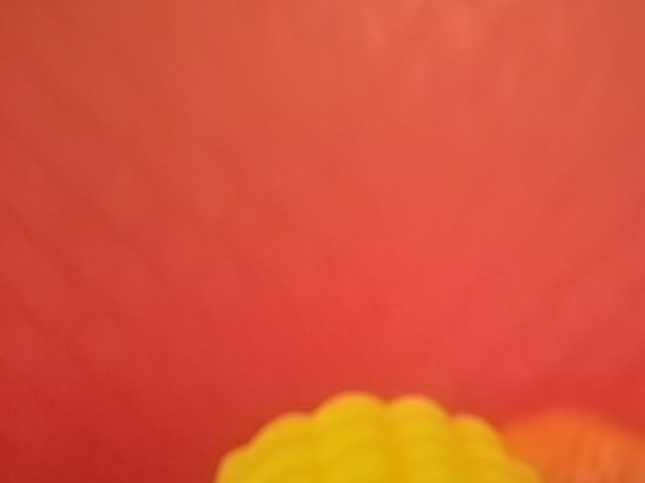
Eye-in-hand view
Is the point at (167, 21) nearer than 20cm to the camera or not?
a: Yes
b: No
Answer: a: Yes
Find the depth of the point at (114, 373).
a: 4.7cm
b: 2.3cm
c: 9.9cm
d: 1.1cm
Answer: c: 9.9cm
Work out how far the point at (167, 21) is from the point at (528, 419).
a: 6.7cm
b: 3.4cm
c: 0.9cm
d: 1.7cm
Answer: a: 6.7cm
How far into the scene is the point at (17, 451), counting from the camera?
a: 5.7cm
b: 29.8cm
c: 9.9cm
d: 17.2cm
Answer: c: 9.9cm
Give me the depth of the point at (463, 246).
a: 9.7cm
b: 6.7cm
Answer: a: 9.7cm
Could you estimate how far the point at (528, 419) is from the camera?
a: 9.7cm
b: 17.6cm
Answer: a: 9.7cm
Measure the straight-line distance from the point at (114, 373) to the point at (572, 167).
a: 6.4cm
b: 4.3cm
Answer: a: 6.4cm
